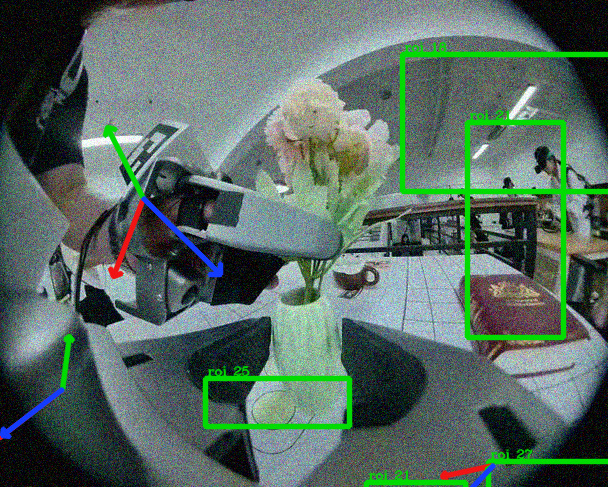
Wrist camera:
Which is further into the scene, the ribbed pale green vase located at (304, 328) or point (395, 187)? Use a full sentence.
Out of the ribbed pale green vase located at (304, 328) and point (395, 187), the one further from the camera is point (395, 187).
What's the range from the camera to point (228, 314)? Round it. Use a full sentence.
Point (228, 314) has a depth from the camera of 0.3 m.
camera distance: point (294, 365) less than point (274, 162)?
yep
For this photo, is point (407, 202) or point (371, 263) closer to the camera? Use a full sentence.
Between point (371, 263) and point (407, 202), the nearer to the camera turns out to be point (371, 263).
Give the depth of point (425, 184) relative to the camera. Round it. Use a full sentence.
Point (425, 184) is at a depth of 4.0 m.
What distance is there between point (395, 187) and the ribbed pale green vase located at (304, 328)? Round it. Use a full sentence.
The distance separating point (395, 187) and the ribbed pale green vase located at (304, 328) is roughly 6.0 m.
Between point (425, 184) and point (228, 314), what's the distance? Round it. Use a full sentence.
The Euclidean distance from point (425, 184) to point (228, 314) measures 6.2 m.
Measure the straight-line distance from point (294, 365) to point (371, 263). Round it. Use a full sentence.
Point (371, 263) lies at a distance from point (294, 365) of about 0.6 m.
